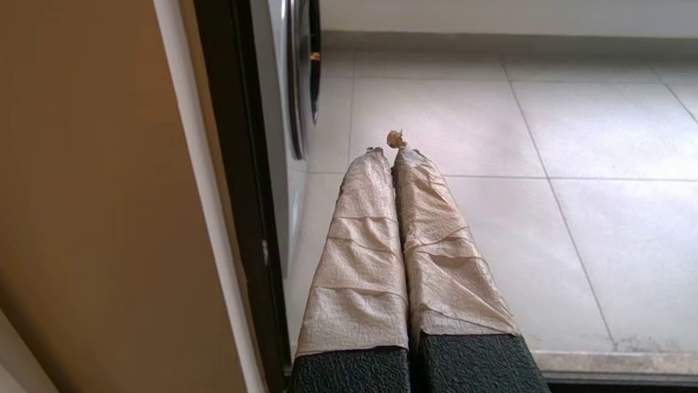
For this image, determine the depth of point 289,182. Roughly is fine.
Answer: The camera sees point 289,182 at a depth of 1.1 m.
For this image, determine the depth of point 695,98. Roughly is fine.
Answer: The camera sees point 695,98 at a depth of 2.0 m.
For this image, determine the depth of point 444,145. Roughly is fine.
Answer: The camera sees point 444,145 at a depth of 1.8 m.
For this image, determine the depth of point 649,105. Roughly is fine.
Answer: The camera sees point 649,105 at a depth of 2.0 m.
